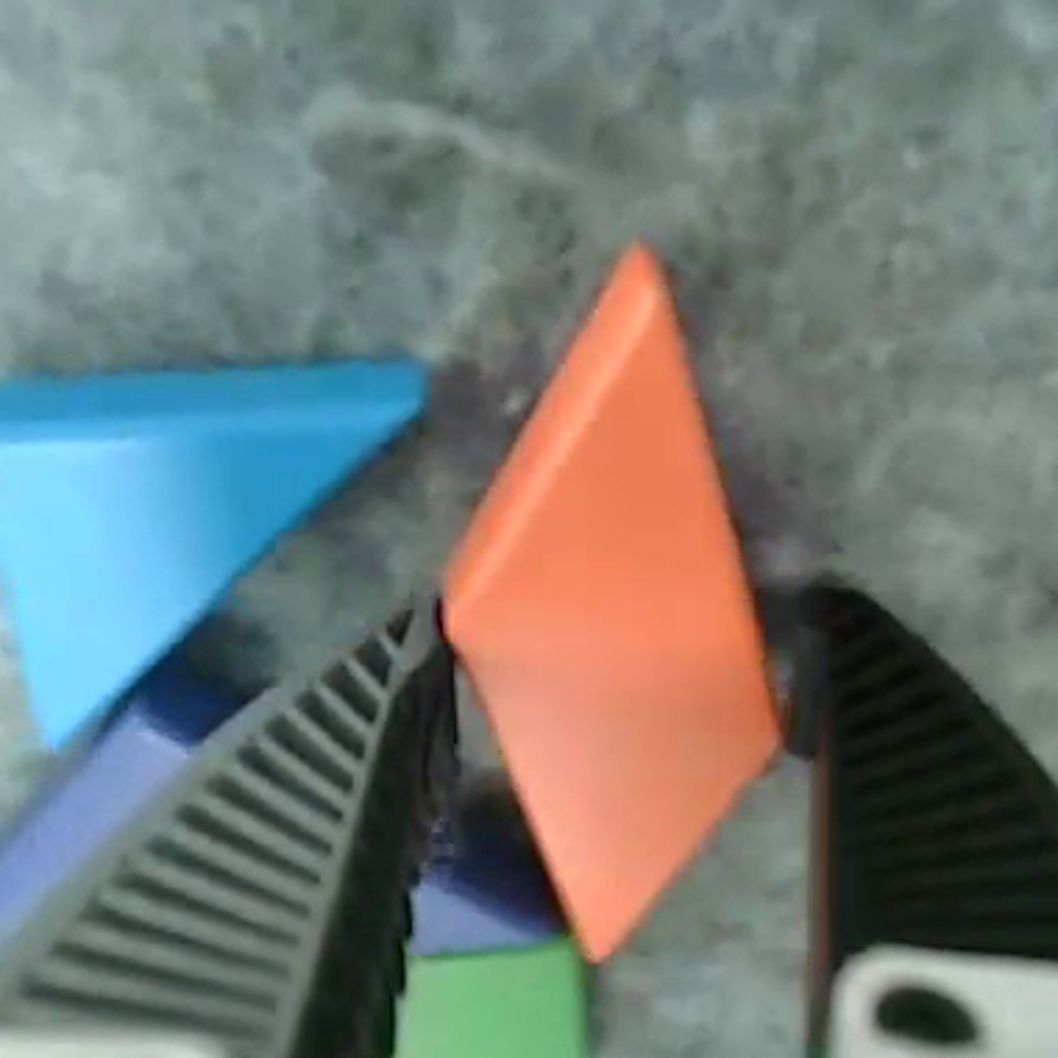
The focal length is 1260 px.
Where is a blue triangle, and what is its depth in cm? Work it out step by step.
Position in the image: (132, 491)
Opposite edges: (67, 380), (244, 566)
Size in the image = √((244 − 67)² + (566 − 380)²) = 257 px
True size ≈ 2.0 cm
Distance = focal length × true size / size in the image = 1260 × 2.0 / 257 = 9.8 cm
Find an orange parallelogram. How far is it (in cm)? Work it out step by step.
Position in the image: (602, 630)
Opposite edges: (454, 646), (742, 569)
Size in the image = √((742 − 454)² + (646 − 569)²) = 298 px
True size ≈ 2.5 cm
Distance = focal length × true size / size in the image = 1260 × 2.5 / 298 = 10.6 cm
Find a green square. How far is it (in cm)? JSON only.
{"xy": [491, 1028], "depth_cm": 13.3}
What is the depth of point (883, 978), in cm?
7.4
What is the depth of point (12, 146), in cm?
9.7
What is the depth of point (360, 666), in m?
0.104
